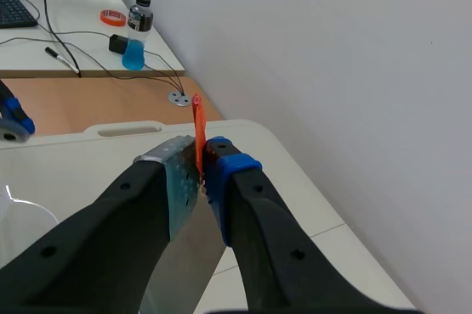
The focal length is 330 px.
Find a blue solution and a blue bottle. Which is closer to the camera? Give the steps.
Blue solution: pixel (133, 61), depth ≈ 101.7 cm
Blue bottle: pixel (140, 16), depth ≈ 92.0 cm
Compare the depths: 92.0 < 101.7
Closer: blue bottle
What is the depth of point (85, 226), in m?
0.071
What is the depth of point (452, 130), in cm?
52.0
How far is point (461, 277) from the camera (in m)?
0.530
